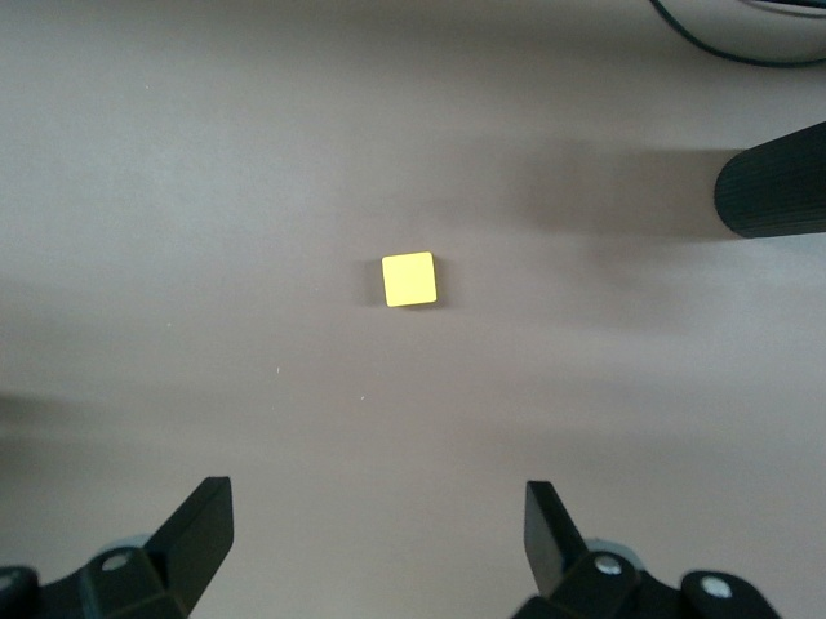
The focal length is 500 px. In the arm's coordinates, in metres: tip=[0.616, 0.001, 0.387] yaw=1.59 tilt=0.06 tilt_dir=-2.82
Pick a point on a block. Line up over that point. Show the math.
Block: at (408, 279)
Spot straight below the gripper: (409, 343)
Offset right in the image ≈ 0.002 m
Offset up in the image ≈ 0.070 m
Image right, in the arm's axes = (cos(yaw), sin(yaw)) = (cos(1.59), sin(1.59)) = (-0.019, 1.000)
Image up, in the arm's axes = (-sin(yaw), cos(yaw)) = (-1.000, -0.019)
Move = offset right × image right + offset up × image up = 0.002 × (-0.019, 1.000) + 0.070 × (-1.000, -0.019) = (-0.070, 0.001) m
Target = tip + move = (0.616, 0.001) + (-0.070, 0.001) = (0.546, 0.002) m
Length of the move = √((-0.070)² + 0.001²) = 0.070 m
Already lined up (within 0.02 m)? 0.070 ≥ 0.02, so no
